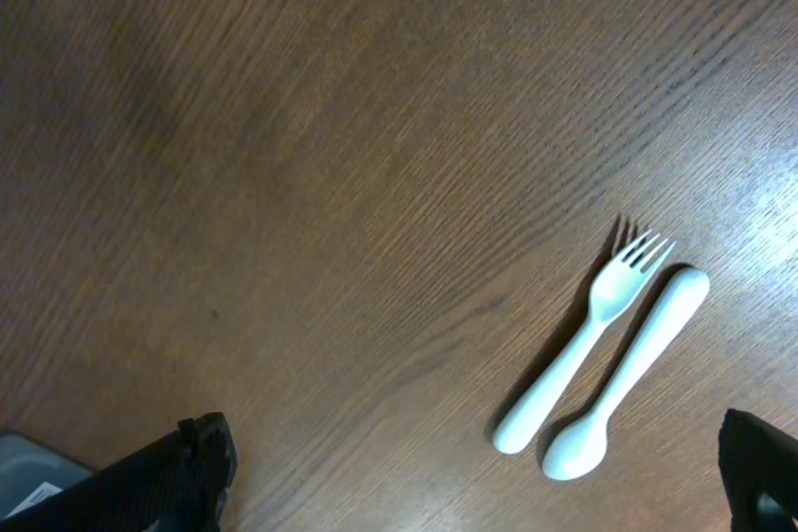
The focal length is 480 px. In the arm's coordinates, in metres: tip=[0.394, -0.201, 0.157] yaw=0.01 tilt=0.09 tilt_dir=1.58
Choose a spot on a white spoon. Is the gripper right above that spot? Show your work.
White spoon: pixel (578, 445)
Going straight down, the gripper lands at: (465, 227)
Gap right in the picture ≈ 0.069 m
Gap up in the picture ≈ -0.134 m
Picture right, in the arm's axes = (cos(yaw), sin(yaw)) = (cos(0.01), sin(0.01)) = (1.000, 0.010)
Picture up, in the arm's axes = (-sin(yaw), cos(yaw)) = (-0.010, 1.000)
Move = gap right × picture right + gap up × picture up = 0.069 × (1.000, 0.010) + (-0.134) × (-0.010, 1.000) = (0.070, -0.133) m
Target = tip + move = (0.394, -0.201) + (0.070, -0.133) = (0.464, -0.334) m
Length of the move = √(0.070² + (-0.133)²) = 0.150 m
Lined up (within 0.02 m)? 0.150 ≥ 0.02, so no
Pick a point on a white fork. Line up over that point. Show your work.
White fork: pixel (618, 285)
Going straight down, the gripper lands at: (465, 227)
Gap right in the picture ≈ 0.081 m
Gap up in the picture ≈ -0.030 m
Picture right, in the arm's axes = (cos(yaw), sin(yaw)) = (cos(0.01), sin(0.01)) = (1.000, 0.010)
Picture up, in the arm's axes = (-sin(yaw), cos(yaw)) = (-0.010, 1.000)
Move = gap right × picture right + gap up × picture up = 0.081 × (1.000, 0.010) + (-0.030) × (-0.010, 1.000) = (0.081, -0.029) m
Target = tip + move = (0.394, -0.201) + (0.081, -0.029) = (0.475, -0.230) m
Length of the move = √(0.081² + (-0.029)²) = 0.086 m
Lined up before the move (within 0.02 m)? 0.086 ≥ 0.02, so no
